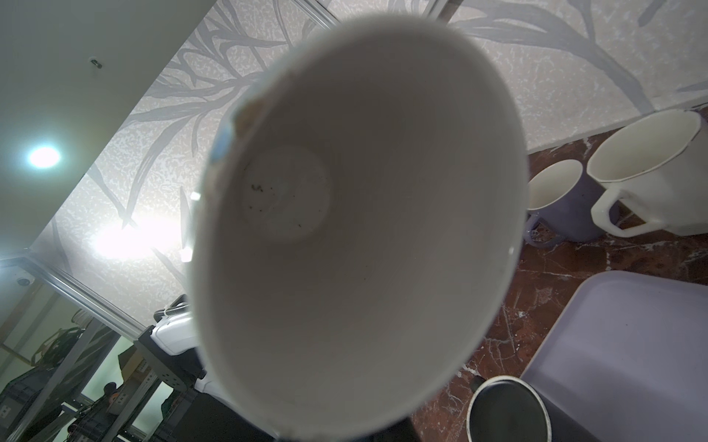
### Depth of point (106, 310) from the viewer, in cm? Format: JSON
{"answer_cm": 70.2}

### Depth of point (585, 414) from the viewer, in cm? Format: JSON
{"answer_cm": 25.5}

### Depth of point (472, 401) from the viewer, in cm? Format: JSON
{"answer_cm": 25.7}

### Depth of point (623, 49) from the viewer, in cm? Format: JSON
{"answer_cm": 38.9}

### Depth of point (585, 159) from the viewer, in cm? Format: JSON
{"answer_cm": 46.3}

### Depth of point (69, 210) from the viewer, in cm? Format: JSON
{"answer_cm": 70.5}

